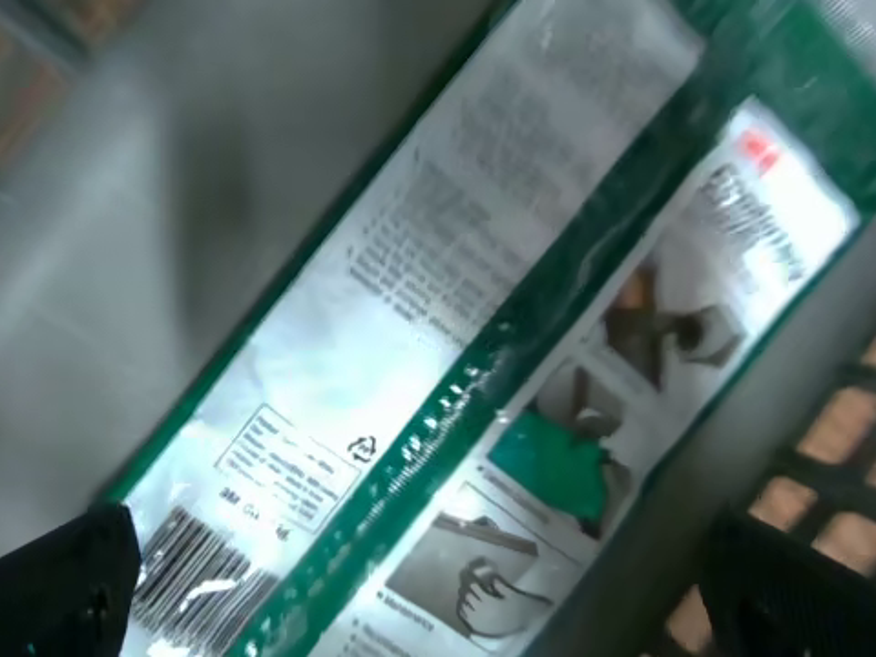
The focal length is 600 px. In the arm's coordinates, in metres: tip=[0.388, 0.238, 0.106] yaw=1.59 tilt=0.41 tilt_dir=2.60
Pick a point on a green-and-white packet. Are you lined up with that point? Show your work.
Green-and-white packet: pixel (484, 365)
Spot straight below the gripper: (348, 415)
Gap right in the image ≈ 0.040 m
Gap up in the image ≈ 0.013 m
Image right, in the arm's axes = (cos(yaw), sin(yaw)) = (cos(1.59), sin(1.59)) = (-0.019, 1.000)
Image up, in the arm's axes = (-sin(yaw), cos(yaw)) = (-1.000, -0.019)
Move = gap right × image right + gap up × image up = 0.040 × (-0.019, 1.000) + 0.013 × (-1.000, -0.019) = (-0.014, 0.040) m
New position = tip + move = (0.388, 0.238) + (-0.014, 0.040) = (0.374, 0.278) m
Distance to move = √((-0.014)² + 0.040²) = 0.042 m
Lined up (within 0.02 m)? 0.042 ≥ 0.02, so no
